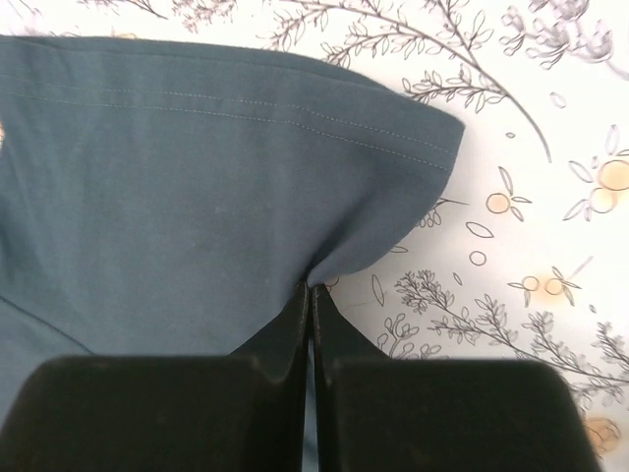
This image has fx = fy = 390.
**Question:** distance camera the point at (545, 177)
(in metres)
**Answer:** 0.144 metres

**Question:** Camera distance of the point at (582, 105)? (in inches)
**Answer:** 5.4 inches

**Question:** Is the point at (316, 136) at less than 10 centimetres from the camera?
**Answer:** nope

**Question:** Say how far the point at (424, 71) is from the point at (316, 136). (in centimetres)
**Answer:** 4.7 centimetres

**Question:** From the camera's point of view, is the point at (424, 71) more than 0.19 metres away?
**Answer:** nope

